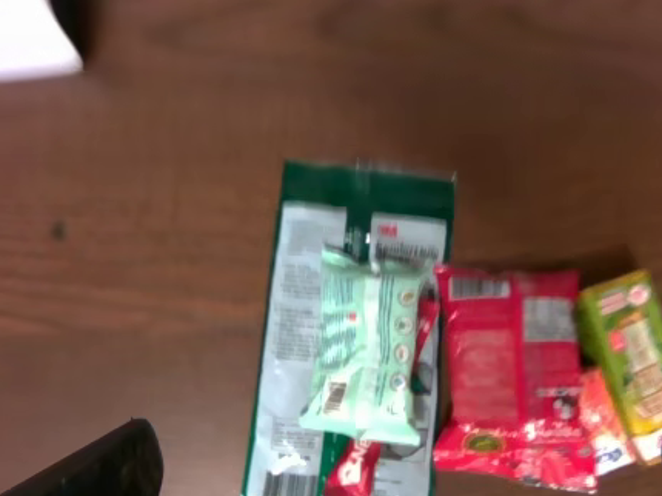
How far is the barcode @ (287, 495) from the tool's pointing line, up or down, in the wrist camera image in inches? Count up as positive.
-8.5

Do we move right or left to line up with the pale green wipes pack @ (359, 407)?
left

Question for the scene: gripper goes 5.8 inches ahead in its facing direction — is the pale green wipes pack @ (359, 407) still beyond it? Answer yes or no.
Yes.

For alignment with the barcode @ (287, 495), would you move the gripper left or right?
left

gripper to the green bag @ (368, 211): go left or go right?
left

How far to the side of the end effector does the red pack @ (513, 436) lie in inches? Positive means right.
3.0

